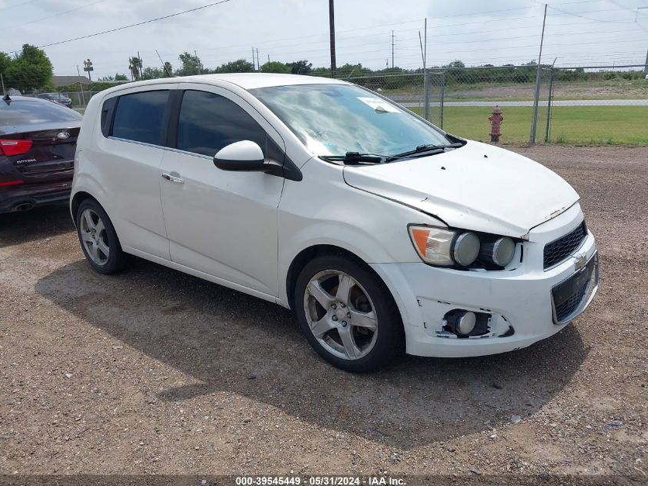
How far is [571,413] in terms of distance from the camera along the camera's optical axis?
2.99m

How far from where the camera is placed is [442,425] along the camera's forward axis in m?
2.95

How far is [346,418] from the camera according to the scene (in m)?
3.04

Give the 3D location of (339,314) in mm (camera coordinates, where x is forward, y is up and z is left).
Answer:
(3408, -427, -91)

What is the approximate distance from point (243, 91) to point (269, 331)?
1.71m

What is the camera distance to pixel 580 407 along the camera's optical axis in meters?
3.03

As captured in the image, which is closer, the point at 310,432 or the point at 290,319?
the point at 310,432

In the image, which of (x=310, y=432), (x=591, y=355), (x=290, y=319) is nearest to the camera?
(x=310, y=432)

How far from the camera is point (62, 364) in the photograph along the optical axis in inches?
149

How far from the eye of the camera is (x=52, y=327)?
4.37 meters

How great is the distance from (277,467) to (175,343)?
1.59 meters

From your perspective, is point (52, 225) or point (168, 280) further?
point (52, 225)

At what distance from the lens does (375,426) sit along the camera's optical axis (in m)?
2.96

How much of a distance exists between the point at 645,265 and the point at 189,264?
386 centimetres

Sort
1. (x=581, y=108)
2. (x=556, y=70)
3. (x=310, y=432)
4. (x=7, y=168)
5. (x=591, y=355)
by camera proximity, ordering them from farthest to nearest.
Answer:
(x=581, y=108)
(x=556, y=70)
(x=7, y=168)
(x=591, y=355)
(x=310, y=432)

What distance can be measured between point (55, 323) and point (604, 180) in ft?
24.8

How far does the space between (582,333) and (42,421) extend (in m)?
3.38

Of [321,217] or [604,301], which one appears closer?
[321,217]

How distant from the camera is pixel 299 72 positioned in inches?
1116

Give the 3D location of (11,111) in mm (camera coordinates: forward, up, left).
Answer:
(7006, 1622, 3850)

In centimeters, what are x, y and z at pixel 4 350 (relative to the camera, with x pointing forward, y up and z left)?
(403, -76, 227)

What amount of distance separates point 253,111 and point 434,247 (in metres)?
1.62

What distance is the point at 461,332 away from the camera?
10.0ft
